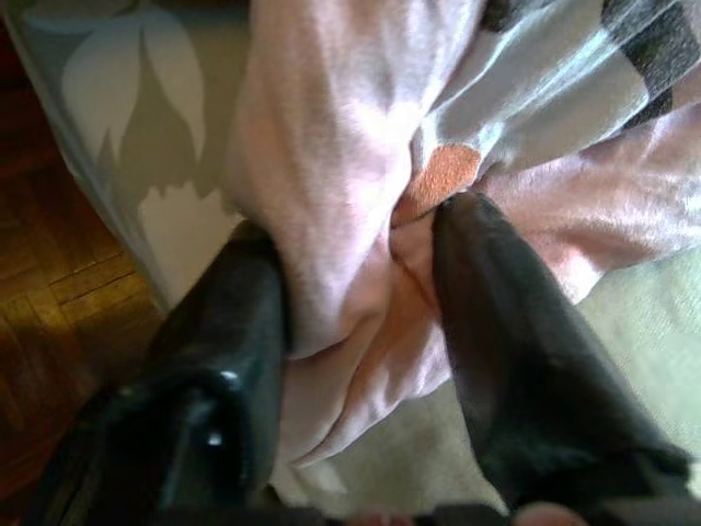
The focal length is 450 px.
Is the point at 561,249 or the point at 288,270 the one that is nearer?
the point at 288,270

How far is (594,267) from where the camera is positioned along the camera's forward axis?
0.109 metres

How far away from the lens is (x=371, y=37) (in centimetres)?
5.9

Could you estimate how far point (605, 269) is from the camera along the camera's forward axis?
0.109 metres

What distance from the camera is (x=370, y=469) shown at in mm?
106

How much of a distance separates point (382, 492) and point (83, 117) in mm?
134

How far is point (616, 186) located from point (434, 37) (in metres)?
0.067

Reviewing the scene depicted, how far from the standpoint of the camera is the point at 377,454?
0.105m

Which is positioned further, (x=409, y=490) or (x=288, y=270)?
(x=409, y=490)

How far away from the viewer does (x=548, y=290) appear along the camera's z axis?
64 millimetres

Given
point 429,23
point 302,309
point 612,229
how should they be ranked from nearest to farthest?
point 429,23
point 302,309
point 612,229

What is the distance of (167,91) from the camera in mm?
117

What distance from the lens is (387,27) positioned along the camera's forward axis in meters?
0.059

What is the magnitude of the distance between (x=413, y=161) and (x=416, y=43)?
0.083ft

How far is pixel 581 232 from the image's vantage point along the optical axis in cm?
10.5

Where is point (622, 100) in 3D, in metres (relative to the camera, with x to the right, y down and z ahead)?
(0.055, -0.032, 0.086)

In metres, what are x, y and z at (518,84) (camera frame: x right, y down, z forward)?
(0.031, -0.032, 0.078)

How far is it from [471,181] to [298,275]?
0.150 ft

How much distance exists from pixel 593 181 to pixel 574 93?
27 mm

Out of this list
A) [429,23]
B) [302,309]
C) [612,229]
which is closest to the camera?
[429,23]

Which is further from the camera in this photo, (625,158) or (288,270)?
(625,158)

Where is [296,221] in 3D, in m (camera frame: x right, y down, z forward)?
(-0.008, -0.006, 0.068)
